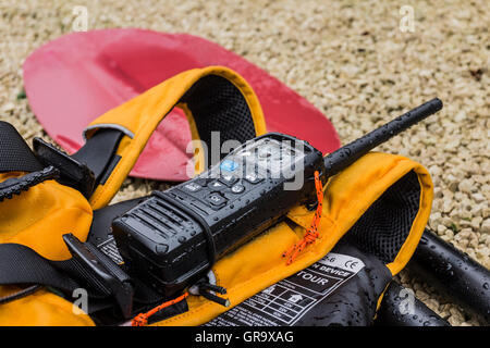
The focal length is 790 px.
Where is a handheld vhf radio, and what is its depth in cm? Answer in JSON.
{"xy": [233, 202], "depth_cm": 53.4}
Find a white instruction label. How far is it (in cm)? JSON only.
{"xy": [292, 295], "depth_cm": 55.6}
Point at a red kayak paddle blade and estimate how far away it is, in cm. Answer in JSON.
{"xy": [138, 69], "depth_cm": 97.5}
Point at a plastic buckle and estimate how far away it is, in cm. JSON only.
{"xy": [102, 272], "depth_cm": 50.1}
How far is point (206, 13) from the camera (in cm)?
119.5
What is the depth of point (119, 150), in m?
0.649
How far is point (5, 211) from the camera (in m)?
0.548
